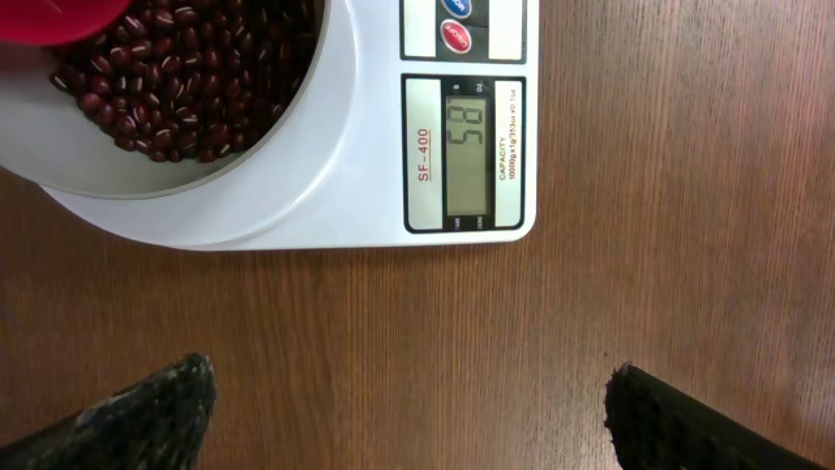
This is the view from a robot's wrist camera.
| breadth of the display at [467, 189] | 0.018 metres |
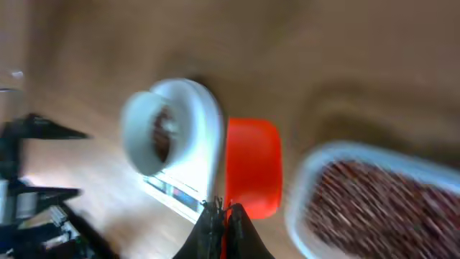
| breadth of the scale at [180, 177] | 0.153 metres |
